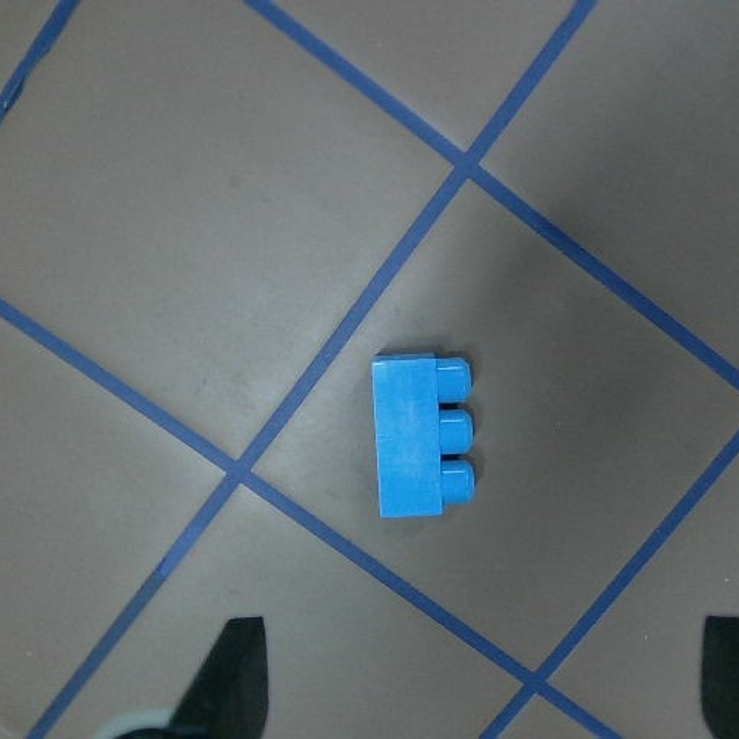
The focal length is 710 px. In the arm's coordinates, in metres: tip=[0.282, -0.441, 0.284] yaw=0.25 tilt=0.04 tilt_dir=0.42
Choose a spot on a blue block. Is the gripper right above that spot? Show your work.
Blue block: pixel (417, 431)
Where the gripper would land: (442, 423)
Error right in the image ≈ -0.015 m
Error up in the image ≈ -0.006 m
Image right, in the arm's axes = (cos(yaw), sin(yaw)) = (cos(0.25), sin(0.25)) = (0.969, 0.247)
Image up, in the arm's axes = (-sin(yaw), cos(yaw)) = (-0.247, 0.969)
Move = error right × image right + error up × image up = -0.015 × (0.969, 0.247) + (-0.006) × (-0.247, 0.969) = (-0.013, -0.010) m
New position = tip + move = (0.282, -0.441) + (-0.013, -0.010) = (0.269, -0.451) m
Length of the move = √((-0.013)² + (-0.010)²) = 0.016 m
Lined up (within 0.02 m)? 0.016 < 0.02, so yes
